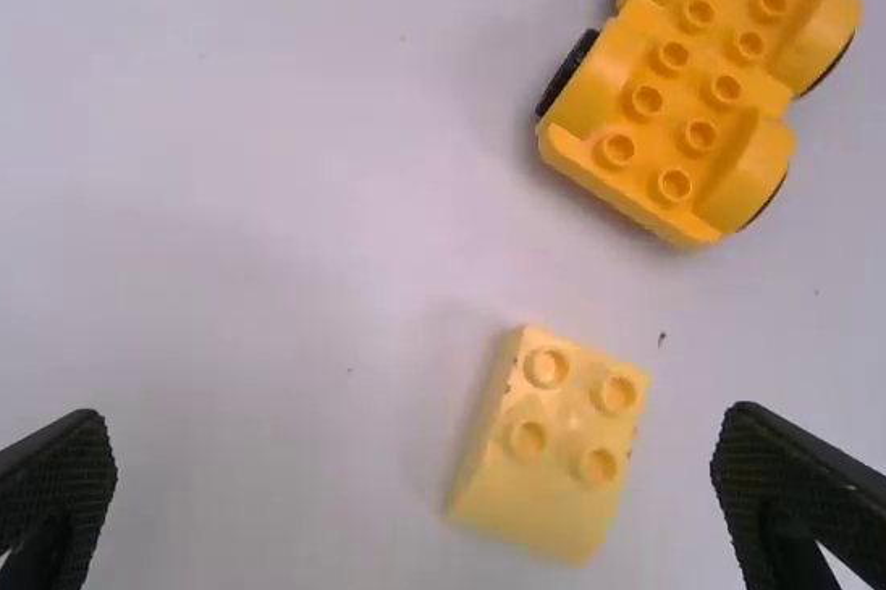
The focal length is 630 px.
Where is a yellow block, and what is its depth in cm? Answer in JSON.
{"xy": [545, 464], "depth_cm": 13.6}
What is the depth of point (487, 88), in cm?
18.0
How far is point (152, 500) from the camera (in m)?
0.14
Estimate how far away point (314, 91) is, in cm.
17.3
